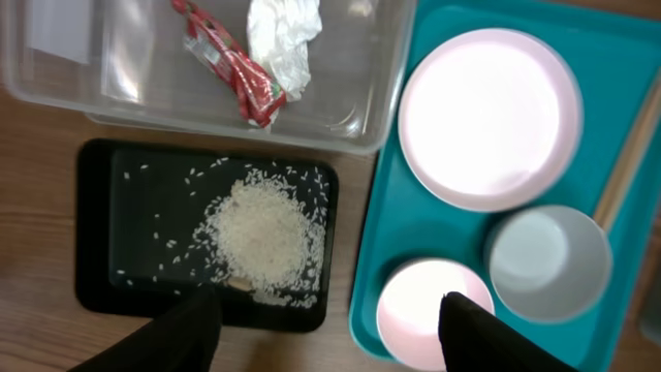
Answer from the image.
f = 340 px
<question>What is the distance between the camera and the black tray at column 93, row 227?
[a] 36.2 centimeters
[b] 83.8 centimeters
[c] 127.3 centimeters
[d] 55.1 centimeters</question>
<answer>a</answer>
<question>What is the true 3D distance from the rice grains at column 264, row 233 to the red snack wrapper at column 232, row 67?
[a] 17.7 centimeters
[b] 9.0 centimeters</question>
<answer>a</answer>
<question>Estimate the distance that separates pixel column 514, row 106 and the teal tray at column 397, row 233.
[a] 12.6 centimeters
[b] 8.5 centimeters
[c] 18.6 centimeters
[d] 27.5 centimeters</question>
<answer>c</answer>
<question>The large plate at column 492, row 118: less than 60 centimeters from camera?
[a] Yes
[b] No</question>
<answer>a</answer>
